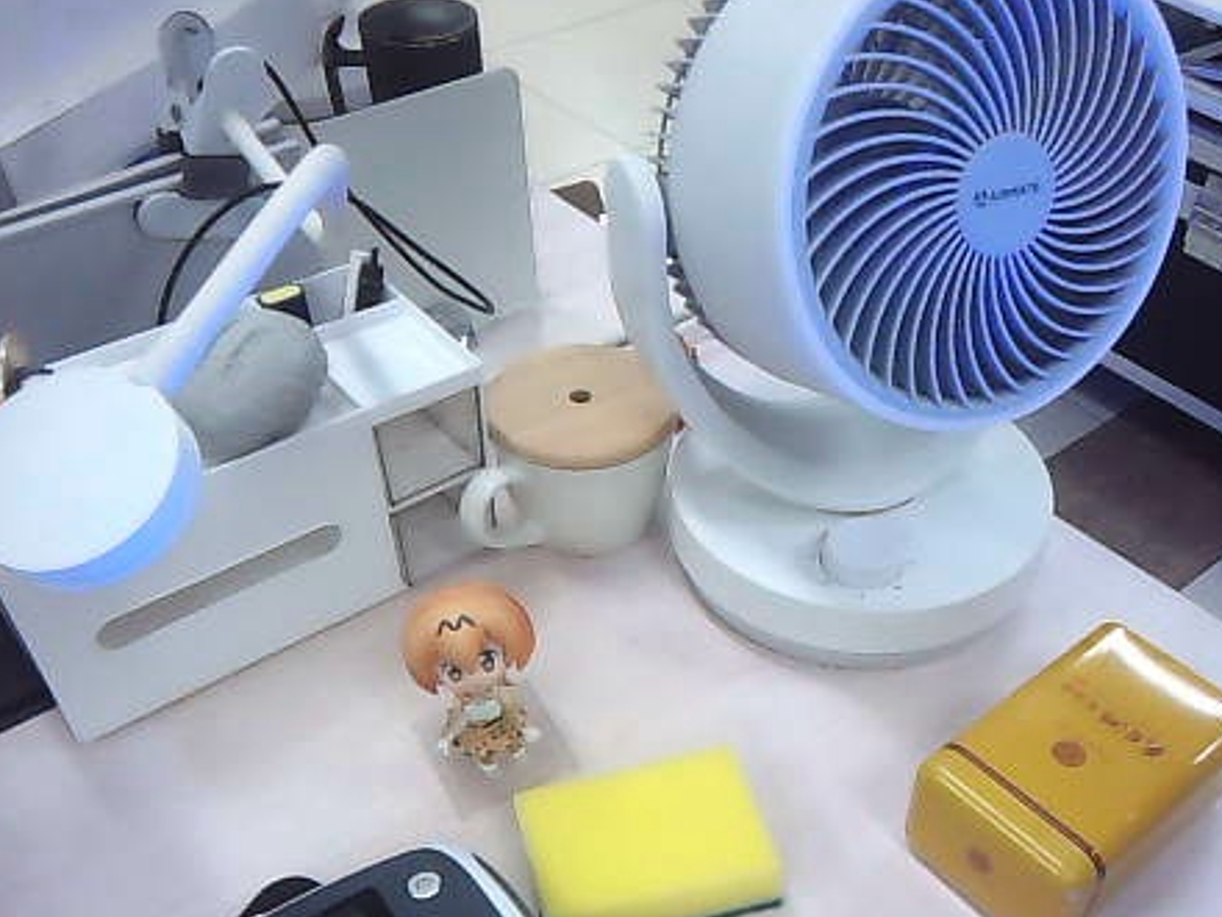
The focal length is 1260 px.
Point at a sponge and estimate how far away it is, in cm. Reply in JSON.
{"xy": [662, 846], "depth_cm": 53.1}
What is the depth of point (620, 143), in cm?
259.4
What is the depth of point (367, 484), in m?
0.619
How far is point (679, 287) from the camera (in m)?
0.562
